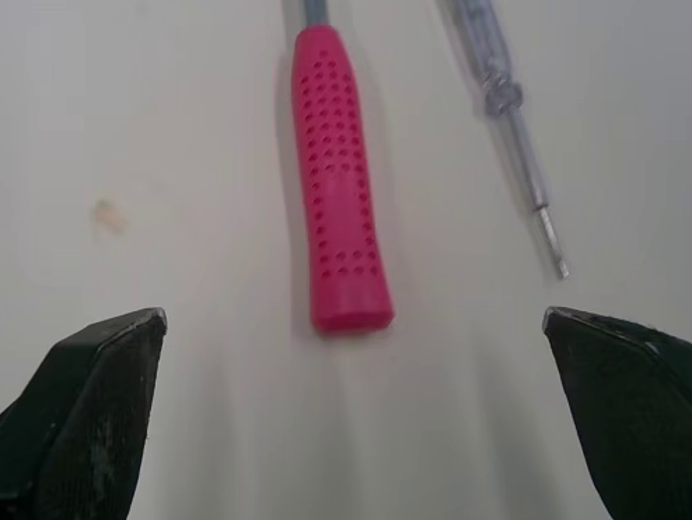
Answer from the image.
Pixel (115, 255) sits 0.158 m from the camera.
Along the camera's viewing axis, pixel (566, 290) is 0.180 m out.
The picture puts pixel (499, 398) at a depth of 0.166 m.
